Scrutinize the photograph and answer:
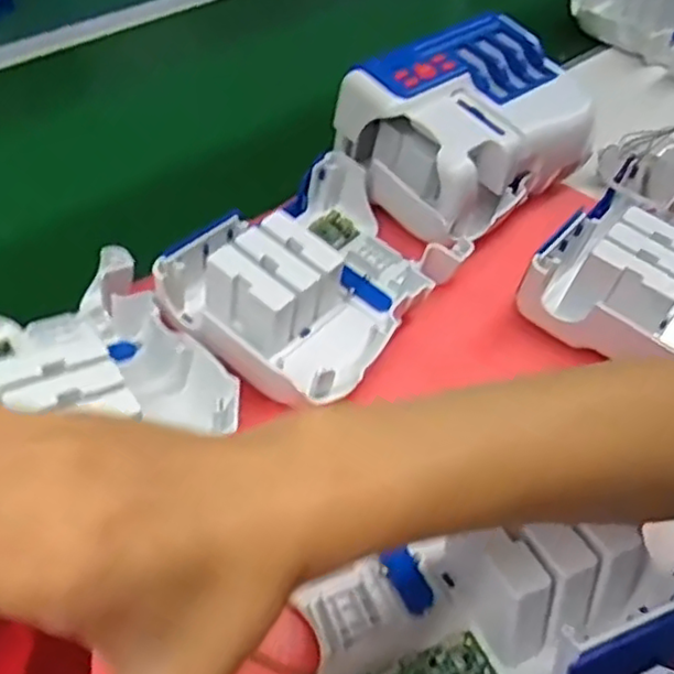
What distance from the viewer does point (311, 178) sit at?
53.9 centimetres

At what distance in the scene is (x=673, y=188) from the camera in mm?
569

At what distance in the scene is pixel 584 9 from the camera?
817mm

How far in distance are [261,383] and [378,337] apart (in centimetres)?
7.8

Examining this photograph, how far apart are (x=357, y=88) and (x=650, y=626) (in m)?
0.395

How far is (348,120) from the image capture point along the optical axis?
1.780 ft

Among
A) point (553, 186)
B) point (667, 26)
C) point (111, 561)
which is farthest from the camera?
point (667, 26)

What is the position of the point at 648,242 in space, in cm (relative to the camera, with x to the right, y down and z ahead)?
(20.1, -6.1, 46.0)

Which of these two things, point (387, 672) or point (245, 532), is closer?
point (245, 532)

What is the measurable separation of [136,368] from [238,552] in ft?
1.024

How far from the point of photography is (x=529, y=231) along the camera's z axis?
557 millimetres

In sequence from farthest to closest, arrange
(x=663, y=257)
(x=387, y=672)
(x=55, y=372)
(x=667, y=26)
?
(x=667, y=26)
(x=663, y=257)
(x=55, y=372)
(x=387, y=672)

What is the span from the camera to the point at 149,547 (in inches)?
6.08

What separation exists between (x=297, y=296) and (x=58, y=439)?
0.278 metres

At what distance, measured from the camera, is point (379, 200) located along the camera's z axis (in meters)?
0.563

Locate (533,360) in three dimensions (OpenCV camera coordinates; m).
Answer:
(0.131, 0.016, 0.472)

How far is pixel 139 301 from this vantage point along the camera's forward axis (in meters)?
0.460

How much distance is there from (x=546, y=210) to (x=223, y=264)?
0.286m

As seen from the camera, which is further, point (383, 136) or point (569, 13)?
point (569, 13)

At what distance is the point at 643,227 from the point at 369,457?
13.70 inches

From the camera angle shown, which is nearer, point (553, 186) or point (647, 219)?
point (647, 219)

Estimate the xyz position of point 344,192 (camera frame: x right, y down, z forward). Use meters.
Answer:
(0.006, -0.111, 0.547)

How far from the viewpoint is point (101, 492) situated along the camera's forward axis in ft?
0.512
